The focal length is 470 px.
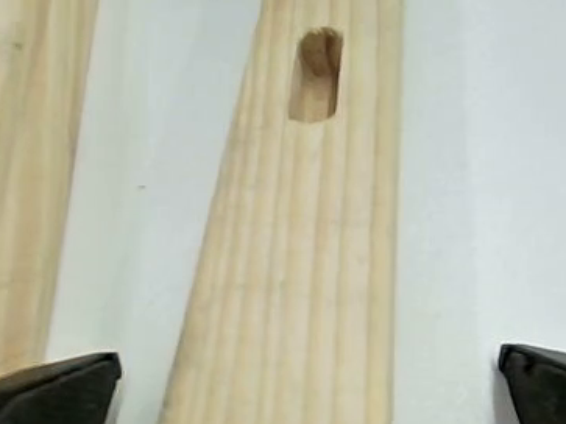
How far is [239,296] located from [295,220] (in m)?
0.018

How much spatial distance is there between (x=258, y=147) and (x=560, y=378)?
2.88 inches

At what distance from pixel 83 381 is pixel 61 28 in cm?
10.7

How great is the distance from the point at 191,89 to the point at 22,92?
43mm

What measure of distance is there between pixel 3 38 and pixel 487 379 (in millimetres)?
152

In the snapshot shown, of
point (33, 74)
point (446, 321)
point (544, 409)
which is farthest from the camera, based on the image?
point (33, 74)

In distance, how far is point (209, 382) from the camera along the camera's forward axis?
0.078 meters

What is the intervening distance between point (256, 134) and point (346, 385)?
0.192 ft

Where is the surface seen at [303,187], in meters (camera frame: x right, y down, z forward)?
(0.004, -0.004, 0.096)

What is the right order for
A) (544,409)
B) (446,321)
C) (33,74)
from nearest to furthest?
(544,409)
(446,321)
(33,74)

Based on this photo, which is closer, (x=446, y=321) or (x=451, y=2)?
(x=446, y=321)

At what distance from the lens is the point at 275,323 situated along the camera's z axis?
81 mm

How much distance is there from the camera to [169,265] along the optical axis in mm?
119

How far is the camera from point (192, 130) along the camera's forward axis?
5.65 inches

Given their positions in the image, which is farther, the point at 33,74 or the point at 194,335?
the point at 33,74

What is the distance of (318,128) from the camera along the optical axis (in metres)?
0.103

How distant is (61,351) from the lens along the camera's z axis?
10.9 cm

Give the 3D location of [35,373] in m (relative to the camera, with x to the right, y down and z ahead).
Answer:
(-0.042, 0.028, 0.081)

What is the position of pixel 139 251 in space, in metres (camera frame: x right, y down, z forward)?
(-0.036, 0.010, 0.122)

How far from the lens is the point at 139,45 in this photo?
0.552 ft

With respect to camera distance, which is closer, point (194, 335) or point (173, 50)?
point (194, 335)

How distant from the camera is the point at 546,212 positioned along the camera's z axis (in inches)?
4.32

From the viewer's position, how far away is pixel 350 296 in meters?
0.080
